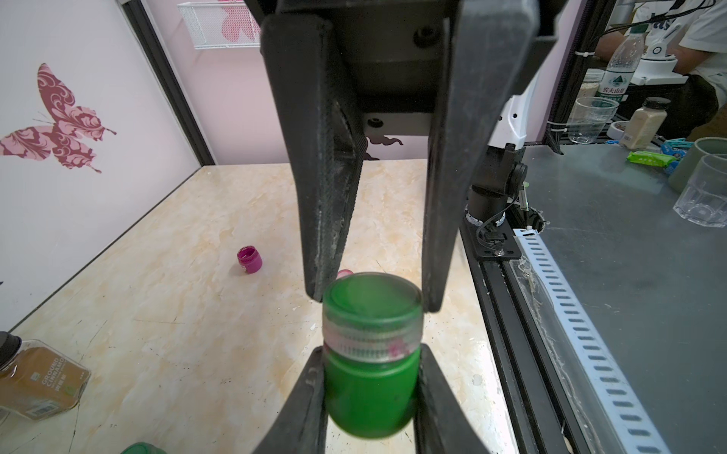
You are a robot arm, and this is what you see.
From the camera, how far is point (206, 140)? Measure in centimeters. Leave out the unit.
79
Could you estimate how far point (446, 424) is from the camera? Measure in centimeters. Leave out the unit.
6
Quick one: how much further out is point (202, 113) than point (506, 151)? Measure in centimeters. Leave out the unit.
39
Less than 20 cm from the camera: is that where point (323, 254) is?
Yes.
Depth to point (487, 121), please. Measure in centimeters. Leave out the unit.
7
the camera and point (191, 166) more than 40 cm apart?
Yes.
